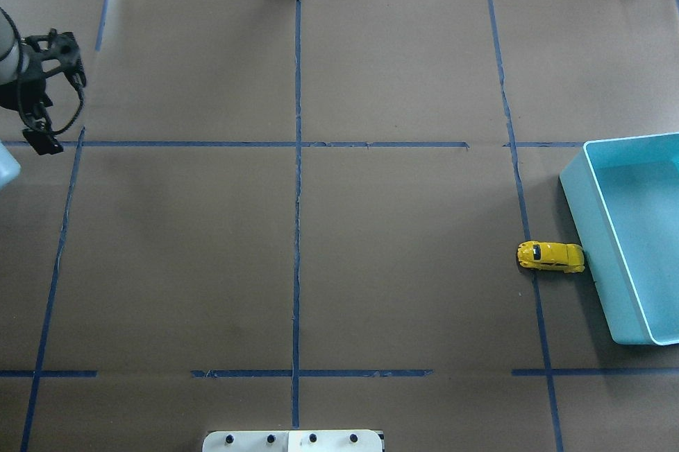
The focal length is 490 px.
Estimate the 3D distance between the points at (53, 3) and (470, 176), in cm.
91.5
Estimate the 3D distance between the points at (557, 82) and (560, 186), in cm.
22.4
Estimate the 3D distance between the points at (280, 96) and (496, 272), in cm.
50.6
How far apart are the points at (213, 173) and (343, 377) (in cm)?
41.5
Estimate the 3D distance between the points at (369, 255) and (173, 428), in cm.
40.5
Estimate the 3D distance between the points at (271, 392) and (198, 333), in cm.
14.9
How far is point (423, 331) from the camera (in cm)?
78.4
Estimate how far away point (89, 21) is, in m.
0.988
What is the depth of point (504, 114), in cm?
92.8
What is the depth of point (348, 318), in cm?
78.9
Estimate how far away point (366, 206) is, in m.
0.855
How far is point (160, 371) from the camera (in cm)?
75.7
